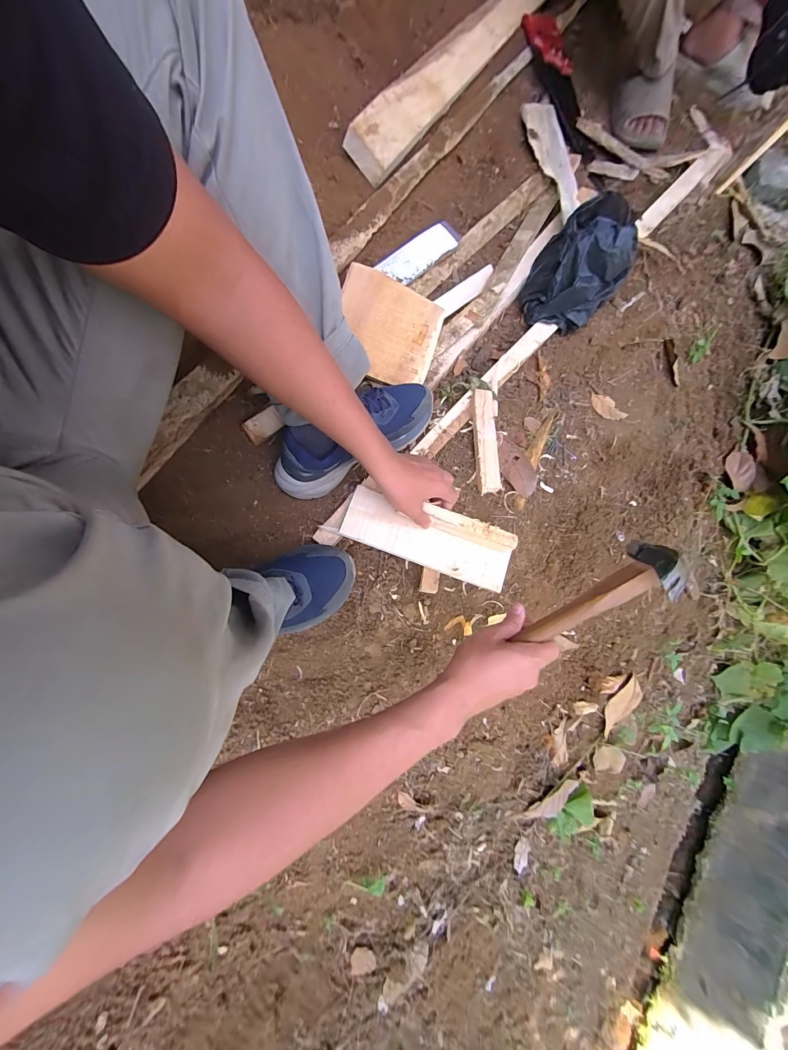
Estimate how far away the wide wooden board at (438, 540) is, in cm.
54.6
